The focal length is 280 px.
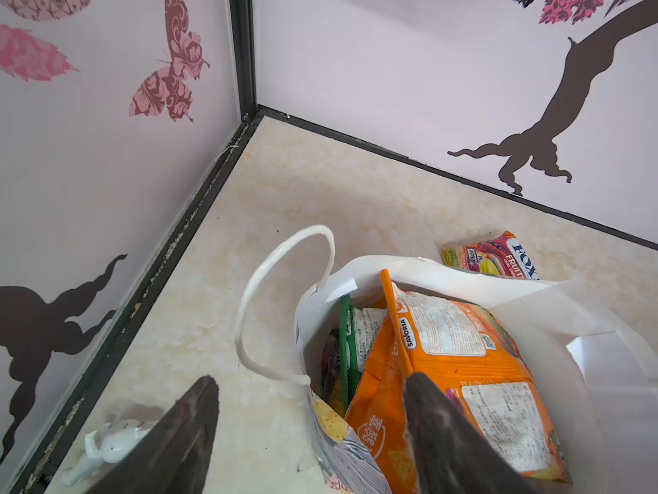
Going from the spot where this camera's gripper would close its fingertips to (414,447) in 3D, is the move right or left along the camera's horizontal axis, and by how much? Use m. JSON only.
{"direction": "right", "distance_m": 0.034}

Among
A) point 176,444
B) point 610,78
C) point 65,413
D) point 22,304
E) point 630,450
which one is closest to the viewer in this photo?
point 176,444

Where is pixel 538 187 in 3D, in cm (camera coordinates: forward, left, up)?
(63.8, -45.9, 12.3)

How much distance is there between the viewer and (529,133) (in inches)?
21.87

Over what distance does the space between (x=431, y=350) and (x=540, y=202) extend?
0.635 meters

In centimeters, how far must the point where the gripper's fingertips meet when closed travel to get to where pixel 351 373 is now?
14.7

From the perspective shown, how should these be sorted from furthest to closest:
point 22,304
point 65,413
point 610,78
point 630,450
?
point 610,78 > point 65,413 > point 22,304 > point 630,450

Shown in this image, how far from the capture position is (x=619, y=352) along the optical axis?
20.4cm

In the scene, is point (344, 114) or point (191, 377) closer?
point (191, 377)

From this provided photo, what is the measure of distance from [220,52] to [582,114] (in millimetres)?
650

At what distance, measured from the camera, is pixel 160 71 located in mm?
349

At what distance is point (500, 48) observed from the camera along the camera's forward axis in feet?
1.496

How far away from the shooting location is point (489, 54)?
18.33 inches

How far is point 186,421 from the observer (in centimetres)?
7.3

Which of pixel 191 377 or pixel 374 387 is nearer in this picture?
pixel 374 387

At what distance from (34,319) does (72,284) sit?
49 millimetres

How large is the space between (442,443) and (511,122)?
2.064 feet

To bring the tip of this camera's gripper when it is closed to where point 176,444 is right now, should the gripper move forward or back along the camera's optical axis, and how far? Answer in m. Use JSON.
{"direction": "back", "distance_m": 0.028}

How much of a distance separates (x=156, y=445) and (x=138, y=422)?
34.4 cm

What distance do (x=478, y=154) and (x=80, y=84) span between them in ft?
2.202

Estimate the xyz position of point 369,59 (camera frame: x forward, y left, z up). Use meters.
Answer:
(0.505, -0.072, 0.325)

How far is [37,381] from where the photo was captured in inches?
12.54

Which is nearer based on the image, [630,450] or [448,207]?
[630,450]

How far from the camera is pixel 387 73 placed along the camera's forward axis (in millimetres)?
517

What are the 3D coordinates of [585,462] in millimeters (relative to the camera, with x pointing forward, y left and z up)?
(218, -182, -144)

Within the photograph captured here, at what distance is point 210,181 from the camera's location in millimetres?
549

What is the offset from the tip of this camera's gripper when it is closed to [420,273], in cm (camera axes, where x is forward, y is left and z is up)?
(13.8, -8.2, 2.8)
